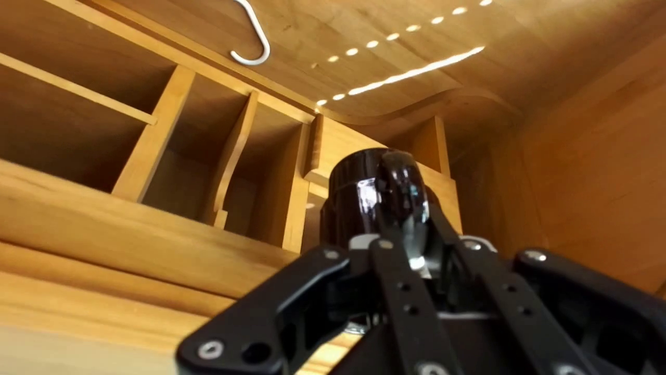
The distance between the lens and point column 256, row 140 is 453 mm.
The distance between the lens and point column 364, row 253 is 130 mm.
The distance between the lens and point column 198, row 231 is 239 mm.
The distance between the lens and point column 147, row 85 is 392 mm.
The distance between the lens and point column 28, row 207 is 201 mm.
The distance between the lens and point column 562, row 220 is 469 mm.
